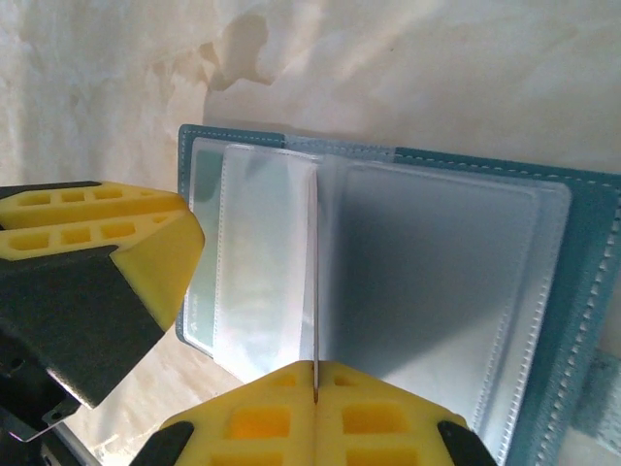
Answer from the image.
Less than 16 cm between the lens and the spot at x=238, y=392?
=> yep
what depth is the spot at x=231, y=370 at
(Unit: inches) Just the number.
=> 6.6
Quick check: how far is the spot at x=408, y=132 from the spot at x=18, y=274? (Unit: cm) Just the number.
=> 11.1
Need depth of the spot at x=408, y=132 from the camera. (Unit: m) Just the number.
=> 0.113
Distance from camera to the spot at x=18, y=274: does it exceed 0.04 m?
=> yep
